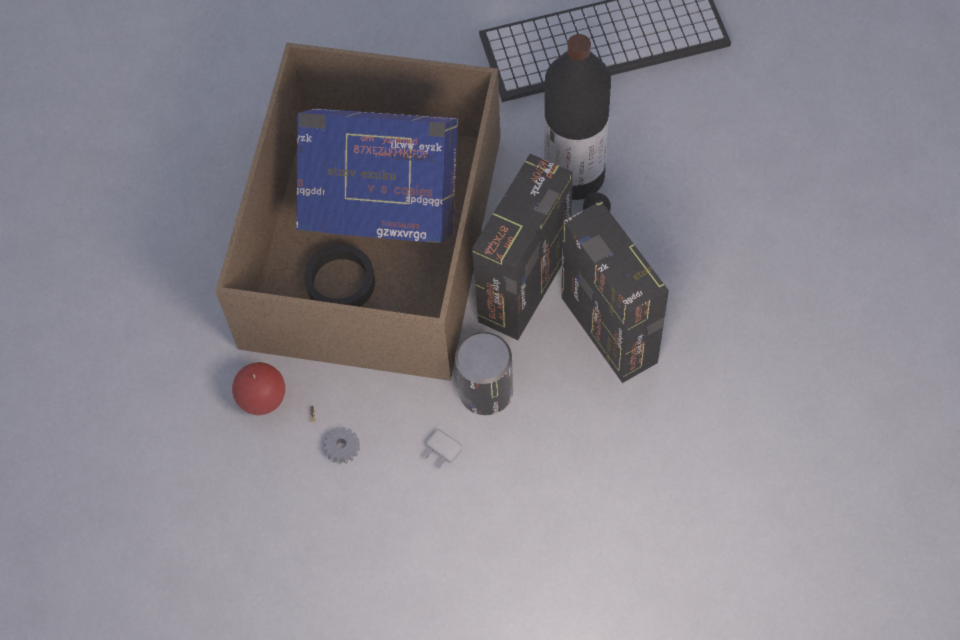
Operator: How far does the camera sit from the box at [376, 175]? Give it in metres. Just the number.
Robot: 2.13
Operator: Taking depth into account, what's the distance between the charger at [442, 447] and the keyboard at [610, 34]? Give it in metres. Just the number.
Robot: 0.71
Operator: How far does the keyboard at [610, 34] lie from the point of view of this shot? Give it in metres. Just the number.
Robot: 2.41
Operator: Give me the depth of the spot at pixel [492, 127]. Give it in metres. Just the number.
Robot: 2.24
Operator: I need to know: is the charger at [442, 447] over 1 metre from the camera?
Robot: yes
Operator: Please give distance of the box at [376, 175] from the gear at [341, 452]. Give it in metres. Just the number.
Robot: 0.37
